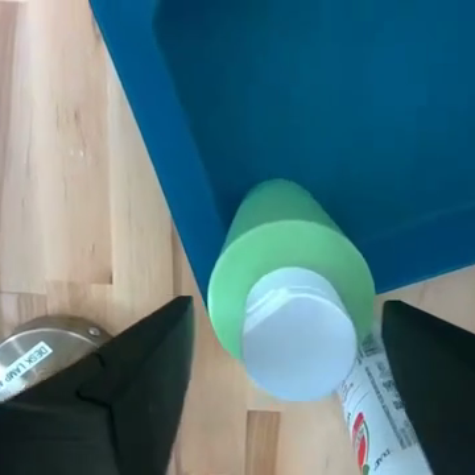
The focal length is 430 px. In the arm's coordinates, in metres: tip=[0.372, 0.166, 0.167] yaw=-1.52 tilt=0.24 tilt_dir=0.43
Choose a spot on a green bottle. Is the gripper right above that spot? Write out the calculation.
Green bottle: at (286, 265)
Spot straight below the gripper: (290, 315)
Offset right in the image ≈ 0.000 m
Offset up in the image ≈ 0.011 m
Image right, in the arm's axes = (cos(yaw), sin(yaw)) = (cos(-1.52), sin(-1.52)) = (0.051, -0.999)
Image up, in the arm's axes = (-sin(yaw), cos(yaw)) = (0.999, 0.051)
Move = offset right × image right + offset up × image up = 0.000 × (0.051, -0.999) + 0.011 × (0.999, 0.051) = (0.011, 0.001) m
Target = tip + move = (0.372, 0.166) + (0.011, 0.001) = (0.383, 0.167) m
Length of the move = √(0.011² + 0.001²) = 0.011 m
Lined up (within 0.02 m)? 0.011 < 0.02, so yes
